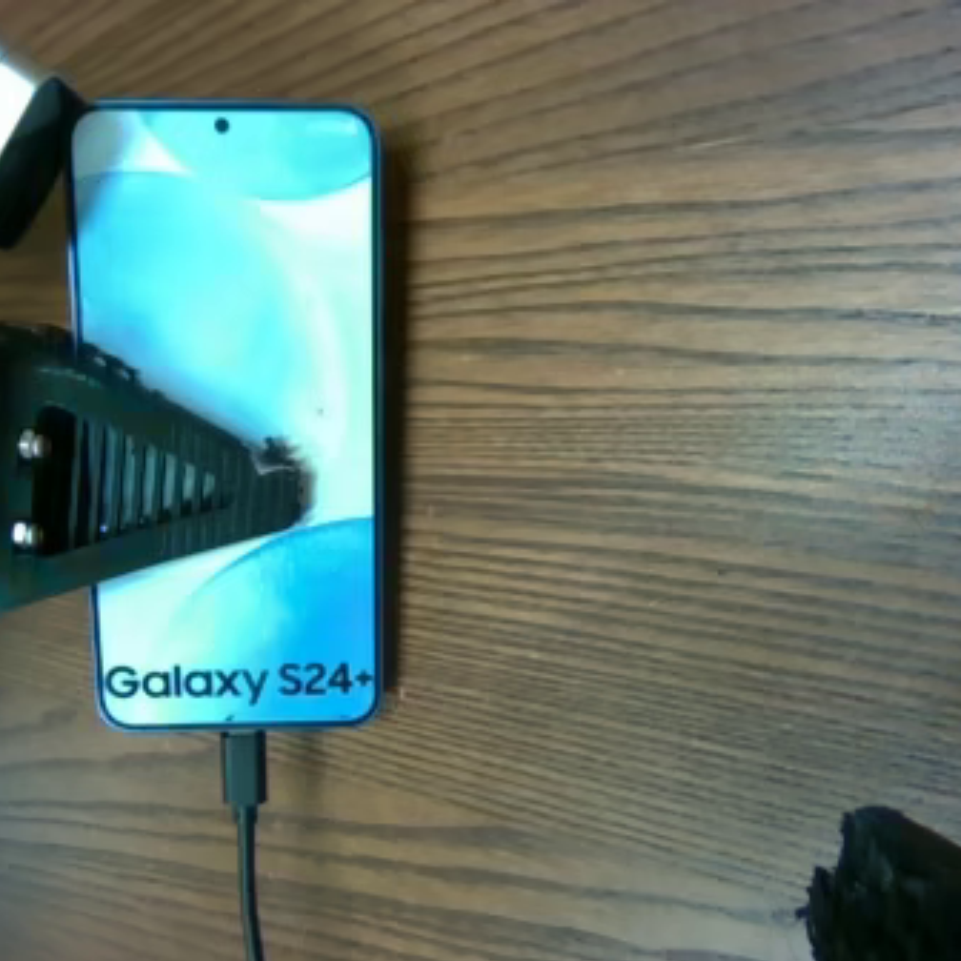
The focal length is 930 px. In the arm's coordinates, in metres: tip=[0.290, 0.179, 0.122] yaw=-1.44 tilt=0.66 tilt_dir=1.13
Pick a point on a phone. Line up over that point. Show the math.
Phone: pixel (221, 204)
Where the gripper would land: (724, 624)
Gap right in the image ≈ -0.114 m
Gap up in the image ≈ 0.099 m
Image right, in the arm's axes = (cos(yaw), sin(yaw)) = (cos(-1.44), sin(-1.44)) = (0.130, -0.991)
Image up, in the arm's axes = (-sin(yaw), cos(yaw)) = (0.991, 0.130)
Move = gap right · image right + gap up · image up = -0.114 · (0.130, -0.991) + 0.099 · (0.991, 0.130) = (0.083, 0.126) m
Target = tip + move = (0.290, 0.179) + (0.083, 0.126) = (0.373, 0.305) m
Distance to move = √(0.083² + 0.126²) = 0.151 m
Already lined up (within 0.02 m)? 0.151 ≥ 0.02, so no
